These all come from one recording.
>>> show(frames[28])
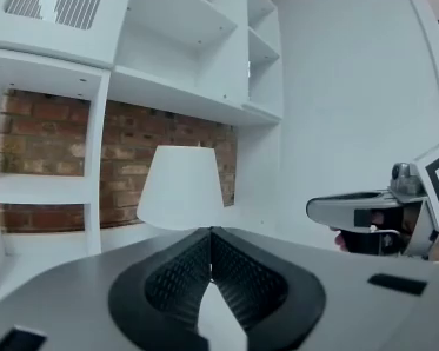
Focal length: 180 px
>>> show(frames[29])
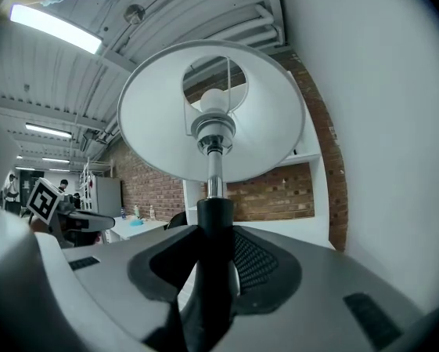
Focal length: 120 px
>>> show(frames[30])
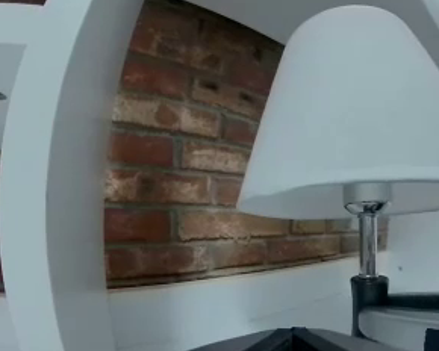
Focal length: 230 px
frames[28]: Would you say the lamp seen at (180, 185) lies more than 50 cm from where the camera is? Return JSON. {"result": false}
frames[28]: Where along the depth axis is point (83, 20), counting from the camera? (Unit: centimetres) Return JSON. {"result_cm": 19}
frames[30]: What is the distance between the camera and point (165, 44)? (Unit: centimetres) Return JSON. {"result_cm": 38}
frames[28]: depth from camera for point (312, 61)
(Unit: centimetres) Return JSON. {"result_cm": 88}
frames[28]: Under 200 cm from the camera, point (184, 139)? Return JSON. {"result": true}
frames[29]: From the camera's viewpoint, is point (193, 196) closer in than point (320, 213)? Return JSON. {"result": false}
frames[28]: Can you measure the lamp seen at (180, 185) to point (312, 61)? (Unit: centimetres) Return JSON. {"result_cm": 109}
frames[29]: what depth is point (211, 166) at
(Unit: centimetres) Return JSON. {"result_cm": 13}
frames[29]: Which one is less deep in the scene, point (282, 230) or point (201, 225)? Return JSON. {"result": "point (201, 225)"}
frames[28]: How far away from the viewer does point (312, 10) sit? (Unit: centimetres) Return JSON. {"result_cm": 79}
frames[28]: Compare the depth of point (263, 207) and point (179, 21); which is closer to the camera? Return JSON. {"result": "point (179, 21)"}
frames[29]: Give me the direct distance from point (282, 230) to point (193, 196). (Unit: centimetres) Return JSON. {"result_cm": 78}
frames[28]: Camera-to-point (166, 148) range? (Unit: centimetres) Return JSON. {"result_cm": 36}
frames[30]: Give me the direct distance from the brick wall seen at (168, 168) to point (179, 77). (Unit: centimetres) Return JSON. {"result_cm": 15}
